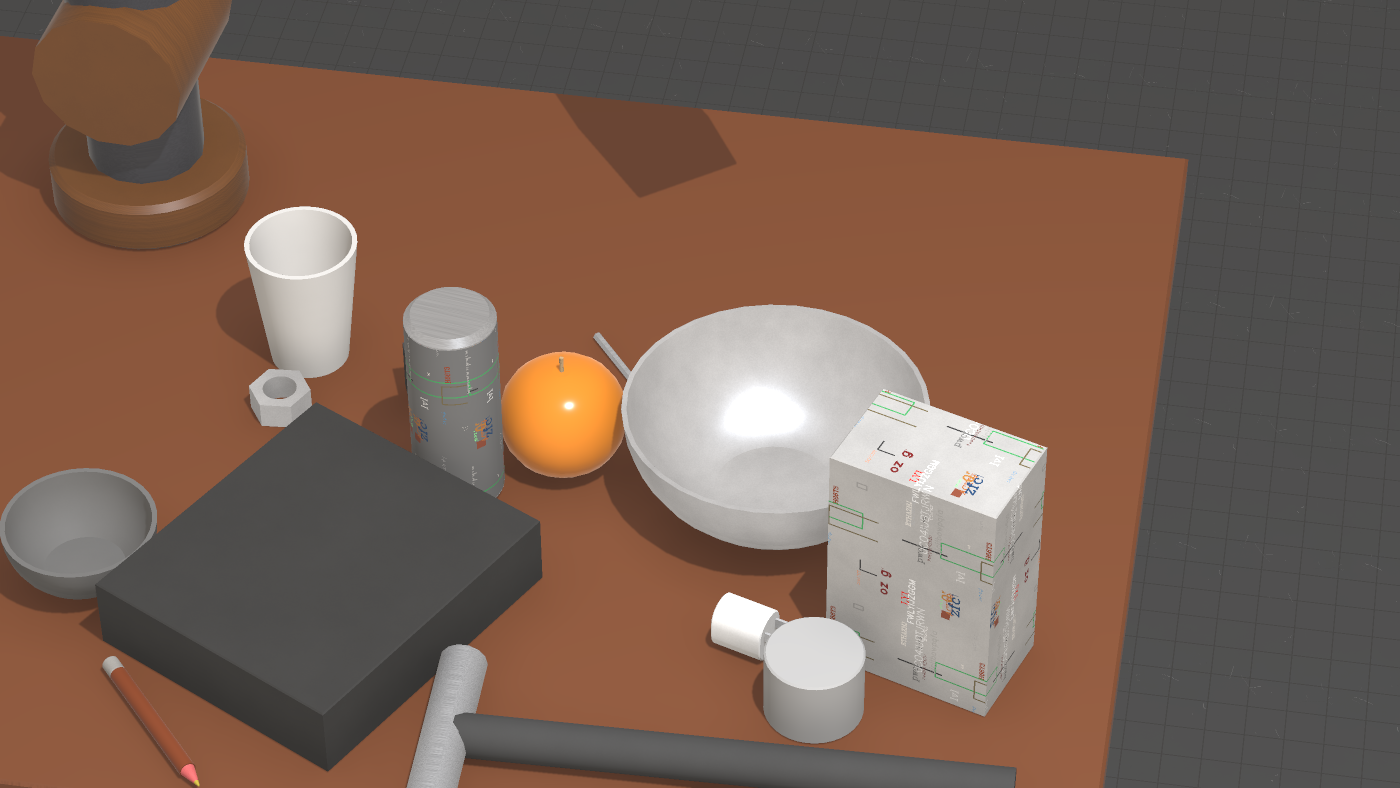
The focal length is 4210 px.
The distance between the lens and the box at pixel (x=320, y=584) is 2.34m.
The Euclidean distance from the cylinder at pixel (x=814, y=680) to the can at pixel (x=455, y=385) measures 0.27m.
The surface at (x=330, y=611) and the box at pixel (x=320, y=584) are 0.02m apart.
The range from the camera to the pen at pixel (x=150, y=719) is 2.31m.
The z-distance from the camera to the surface at (x=329, y=303) is 2.49m.
Looking through the camera, the surface at (x=823, y=507) is about 2.35m away.
